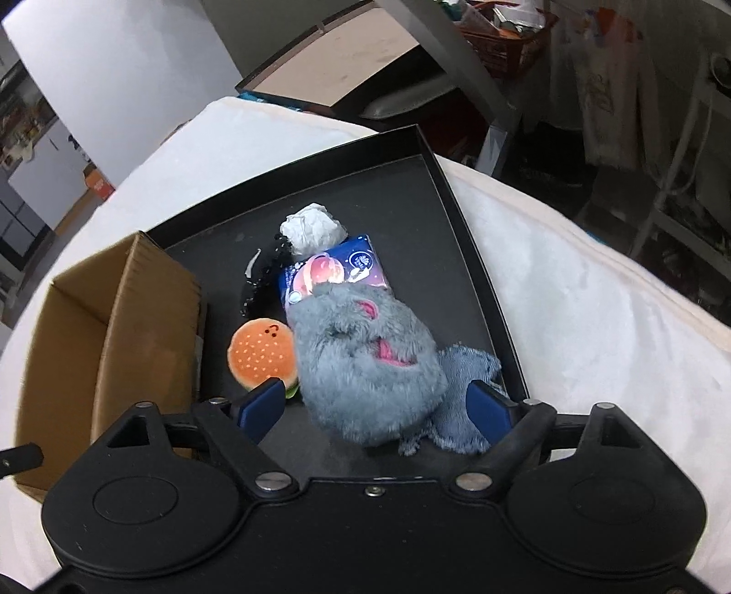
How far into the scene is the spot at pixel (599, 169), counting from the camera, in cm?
about 44.5 centimetres

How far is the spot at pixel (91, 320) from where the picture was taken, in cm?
about 24.9 centimetres

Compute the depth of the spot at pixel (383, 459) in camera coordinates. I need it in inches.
about 7.0 inches

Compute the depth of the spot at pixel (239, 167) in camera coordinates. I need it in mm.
about 371 millimetres

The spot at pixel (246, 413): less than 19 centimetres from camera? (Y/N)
Y

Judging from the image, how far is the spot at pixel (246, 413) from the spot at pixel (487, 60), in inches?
about 19.6 inches

